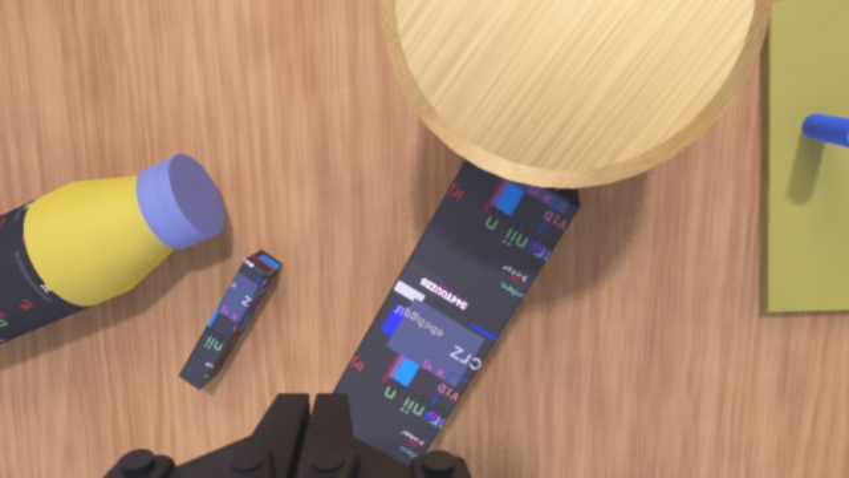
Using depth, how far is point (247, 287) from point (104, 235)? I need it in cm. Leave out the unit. 5.0
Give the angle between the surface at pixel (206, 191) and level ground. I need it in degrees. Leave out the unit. 90
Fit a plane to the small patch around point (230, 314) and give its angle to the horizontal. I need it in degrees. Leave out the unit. 0
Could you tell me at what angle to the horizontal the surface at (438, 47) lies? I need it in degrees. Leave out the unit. 0
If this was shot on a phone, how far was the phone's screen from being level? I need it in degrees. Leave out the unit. 16
